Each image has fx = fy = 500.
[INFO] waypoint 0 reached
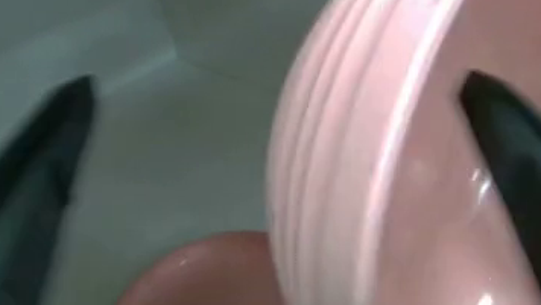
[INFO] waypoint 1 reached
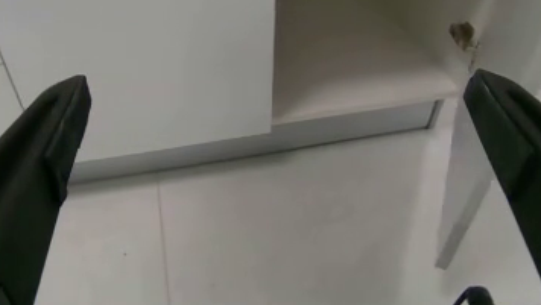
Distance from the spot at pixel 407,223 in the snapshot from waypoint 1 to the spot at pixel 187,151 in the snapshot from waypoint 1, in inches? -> 16.1 inches
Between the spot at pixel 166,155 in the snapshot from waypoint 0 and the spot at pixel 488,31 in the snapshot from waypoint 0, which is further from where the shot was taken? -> The spot at pixel 166,155 in the snapshot from waypoint 0
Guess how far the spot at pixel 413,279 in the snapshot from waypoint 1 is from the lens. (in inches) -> 32.1 inches
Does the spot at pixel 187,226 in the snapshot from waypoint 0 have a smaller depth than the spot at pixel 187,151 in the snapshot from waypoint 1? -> Yes
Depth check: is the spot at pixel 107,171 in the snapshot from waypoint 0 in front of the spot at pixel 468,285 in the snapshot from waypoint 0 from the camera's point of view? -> No
